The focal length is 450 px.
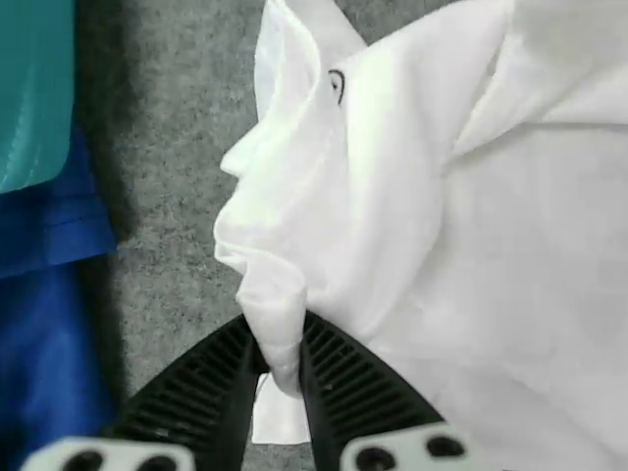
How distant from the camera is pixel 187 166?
0.460 feet

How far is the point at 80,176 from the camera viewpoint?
0.133 metres

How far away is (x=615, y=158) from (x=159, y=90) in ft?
0.445

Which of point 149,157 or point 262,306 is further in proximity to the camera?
point 149,157

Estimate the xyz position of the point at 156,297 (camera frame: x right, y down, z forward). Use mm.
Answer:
(-50, 22, 153)

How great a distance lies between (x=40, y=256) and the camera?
127 millimetres

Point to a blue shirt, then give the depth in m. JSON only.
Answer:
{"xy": [44, 325], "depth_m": 0.138}

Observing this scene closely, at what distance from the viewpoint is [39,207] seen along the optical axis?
0.125 meters

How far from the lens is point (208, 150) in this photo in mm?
138

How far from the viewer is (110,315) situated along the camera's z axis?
15.5 cm

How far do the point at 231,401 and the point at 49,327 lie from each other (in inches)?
3.13

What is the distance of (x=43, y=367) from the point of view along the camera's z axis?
142 millimetres

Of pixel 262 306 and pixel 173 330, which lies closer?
pixel 262 306

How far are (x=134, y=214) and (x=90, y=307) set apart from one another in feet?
0.124

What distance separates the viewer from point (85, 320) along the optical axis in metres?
0.147

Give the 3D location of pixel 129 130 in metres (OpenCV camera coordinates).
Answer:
(-0.053, -0.031, 0.137)

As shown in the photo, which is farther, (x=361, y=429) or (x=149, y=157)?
(x=149, y=157)

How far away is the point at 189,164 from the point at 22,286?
61 mm
